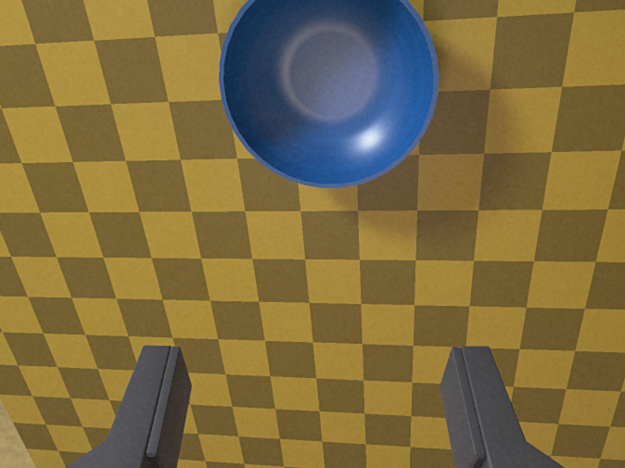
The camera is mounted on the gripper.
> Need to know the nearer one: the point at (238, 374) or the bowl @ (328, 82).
The bowl @ (328, 82).
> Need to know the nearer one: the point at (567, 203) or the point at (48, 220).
The point at (567, 203).
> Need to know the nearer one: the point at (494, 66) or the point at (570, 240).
The point at (494, 66).
